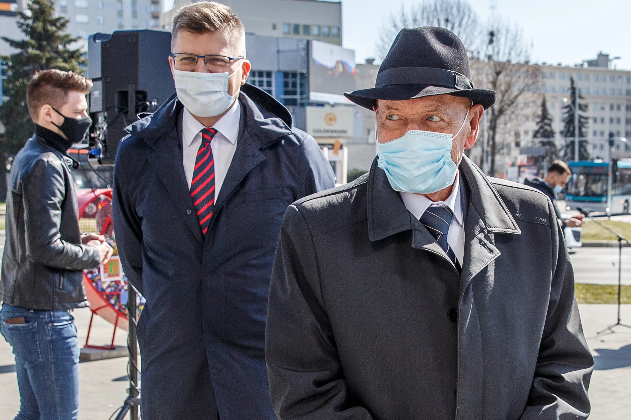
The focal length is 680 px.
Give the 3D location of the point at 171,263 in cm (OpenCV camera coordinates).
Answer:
(-53, 20, 252)

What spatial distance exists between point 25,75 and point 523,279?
176 feet

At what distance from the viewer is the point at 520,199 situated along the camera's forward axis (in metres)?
1.98

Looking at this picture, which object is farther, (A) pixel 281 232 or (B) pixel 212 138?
(B) pixel 212 138

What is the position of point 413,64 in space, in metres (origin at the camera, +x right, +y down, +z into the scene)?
(0.27, -0.40, 1.87)

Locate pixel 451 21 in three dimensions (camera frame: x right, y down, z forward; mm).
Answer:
(6937, -9589, 34873)

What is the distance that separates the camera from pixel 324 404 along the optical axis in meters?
1.72

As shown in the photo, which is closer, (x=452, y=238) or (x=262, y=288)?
(x=452, y=238)

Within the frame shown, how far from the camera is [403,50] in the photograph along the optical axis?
6.22 feet

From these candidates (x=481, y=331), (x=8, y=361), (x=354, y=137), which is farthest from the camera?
(x=354, y=137)

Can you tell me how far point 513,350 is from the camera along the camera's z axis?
180cm

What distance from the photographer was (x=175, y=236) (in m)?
2.53

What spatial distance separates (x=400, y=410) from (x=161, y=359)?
108 cm

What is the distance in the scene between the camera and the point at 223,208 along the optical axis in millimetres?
2508

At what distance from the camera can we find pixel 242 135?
2.70m

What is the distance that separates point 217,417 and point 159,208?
80 centimetres

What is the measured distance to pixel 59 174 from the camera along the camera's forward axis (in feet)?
11.5

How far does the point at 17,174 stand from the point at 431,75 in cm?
245

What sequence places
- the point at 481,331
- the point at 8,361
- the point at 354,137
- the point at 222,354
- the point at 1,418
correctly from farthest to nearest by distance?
the point at 354,137 → the point at 8,361 → the point at 1,418 → the point at 222,354 → the point at 481,331

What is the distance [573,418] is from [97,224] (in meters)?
4.86

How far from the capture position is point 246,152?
8.57 feet

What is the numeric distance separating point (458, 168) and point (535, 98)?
45.1m

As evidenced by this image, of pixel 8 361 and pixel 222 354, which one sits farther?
pixel 8 361
